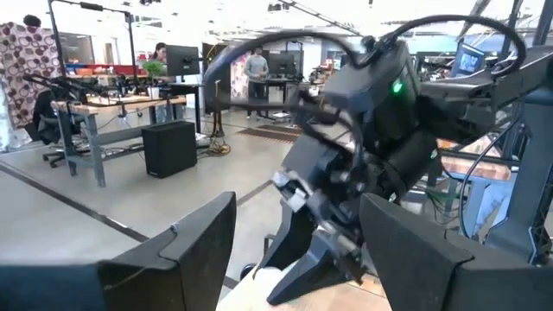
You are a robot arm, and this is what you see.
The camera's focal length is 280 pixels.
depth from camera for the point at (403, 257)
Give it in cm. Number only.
7.8
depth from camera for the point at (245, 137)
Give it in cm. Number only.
495.9
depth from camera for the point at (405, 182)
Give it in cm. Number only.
24.5
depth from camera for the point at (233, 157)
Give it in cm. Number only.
397.1
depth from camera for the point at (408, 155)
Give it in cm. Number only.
24.6
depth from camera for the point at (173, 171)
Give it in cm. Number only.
332.5
